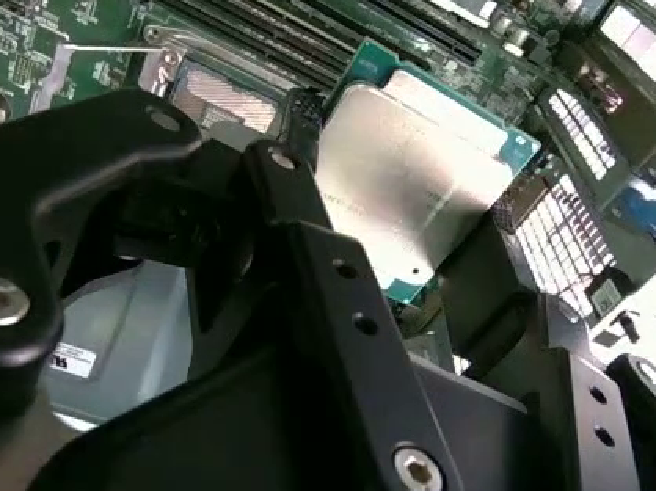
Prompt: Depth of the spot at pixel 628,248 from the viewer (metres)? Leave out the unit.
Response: 0.245

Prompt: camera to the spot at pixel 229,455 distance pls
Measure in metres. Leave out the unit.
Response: 0.066

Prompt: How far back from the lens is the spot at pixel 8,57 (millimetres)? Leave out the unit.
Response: 328

